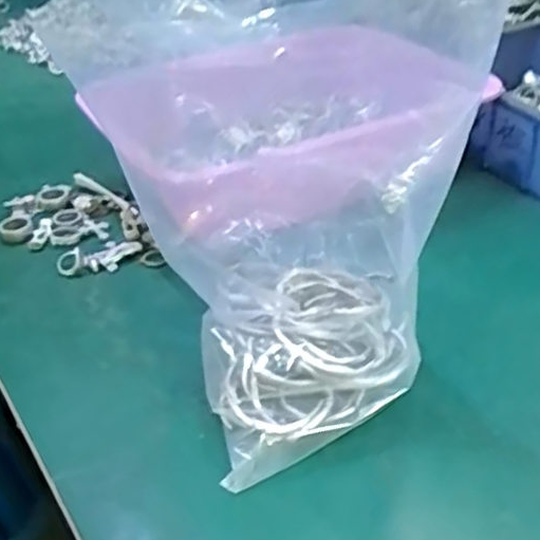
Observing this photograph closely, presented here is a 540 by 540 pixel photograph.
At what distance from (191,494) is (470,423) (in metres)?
0.157

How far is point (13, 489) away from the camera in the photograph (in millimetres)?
1164

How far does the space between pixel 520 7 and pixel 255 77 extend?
0.349 m

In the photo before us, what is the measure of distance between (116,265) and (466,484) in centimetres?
30.7

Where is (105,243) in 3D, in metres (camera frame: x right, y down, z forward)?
(-0.128, -0.020, 0.575)

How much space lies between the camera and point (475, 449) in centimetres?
38.0

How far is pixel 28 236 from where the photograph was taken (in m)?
0.586

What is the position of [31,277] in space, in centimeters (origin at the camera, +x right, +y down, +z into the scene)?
(-17.7, 0.6, 54.8)

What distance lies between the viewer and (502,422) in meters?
0.395

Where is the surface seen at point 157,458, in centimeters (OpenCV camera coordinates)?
(-6.2, 10.4, 39.7)

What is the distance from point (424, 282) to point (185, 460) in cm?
20.2

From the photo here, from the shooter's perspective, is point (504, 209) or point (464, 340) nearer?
point (464, 340)

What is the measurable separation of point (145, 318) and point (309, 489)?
188 mm

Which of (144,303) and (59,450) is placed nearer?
(59,450)

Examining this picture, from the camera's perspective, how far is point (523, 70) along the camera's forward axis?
0.733 metres

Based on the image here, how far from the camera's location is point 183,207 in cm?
43.2

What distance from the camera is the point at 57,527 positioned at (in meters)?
1.193

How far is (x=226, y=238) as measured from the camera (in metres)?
0.440

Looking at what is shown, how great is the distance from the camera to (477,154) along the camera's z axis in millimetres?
643

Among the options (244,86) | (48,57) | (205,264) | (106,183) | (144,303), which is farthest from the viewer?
(48,57)

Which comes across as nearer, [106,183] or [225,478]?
[225,478]

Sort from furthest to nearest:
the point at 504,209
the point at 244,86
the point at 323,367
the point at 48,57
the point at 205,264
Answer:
the point at 48,57
the point at 244,86
the point at 504,209
the point at 205,264
the point at 323,367

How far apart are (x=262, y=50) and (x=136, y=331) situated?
1.246 feet
